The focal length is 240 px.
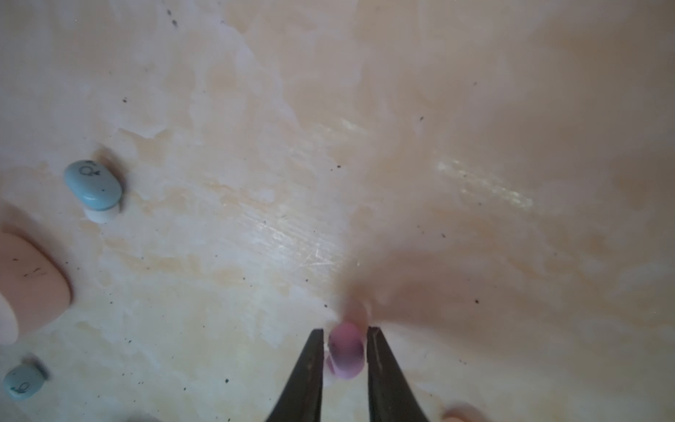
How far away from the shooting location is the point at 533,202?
0.081 meters

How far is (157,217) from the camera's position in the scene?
12.0 cm

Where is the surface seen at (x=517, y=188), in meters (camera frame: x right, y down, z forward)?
(0.061, -0.007, 0.081)

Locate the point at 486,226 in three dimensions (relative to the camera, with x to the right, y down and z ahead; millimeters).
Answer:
(53, 5, 86)

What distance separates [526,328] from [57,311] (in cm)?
23.9

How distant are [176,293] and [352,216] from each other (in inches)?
4.07

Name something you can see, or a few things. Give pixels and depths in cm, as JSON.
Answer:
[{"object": "blurred pink-or-lilac bud", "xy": [345, 351], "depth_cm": 9.6}]

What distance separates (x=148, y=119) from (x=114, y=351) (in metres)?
0.140

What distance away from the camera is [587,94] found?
70mm

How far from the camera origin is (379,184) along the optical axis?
0.091 metres

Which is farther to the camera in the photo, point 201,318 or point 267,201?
point 201,318

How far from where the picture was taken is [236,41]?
0.292ft

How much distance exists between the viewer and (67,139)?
0.120 m

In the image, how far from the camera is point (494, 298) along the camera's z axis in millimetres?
92

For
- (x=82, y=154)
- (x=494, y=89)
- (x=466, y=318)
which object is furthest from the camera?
(x=82, y=154)

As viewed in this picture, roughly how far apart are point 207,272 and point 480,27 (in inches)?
5.60

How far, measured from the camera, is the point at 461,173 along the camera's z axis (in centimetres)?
8.3

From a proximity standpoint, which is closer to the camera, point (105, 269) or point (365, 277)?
point (365, 277)
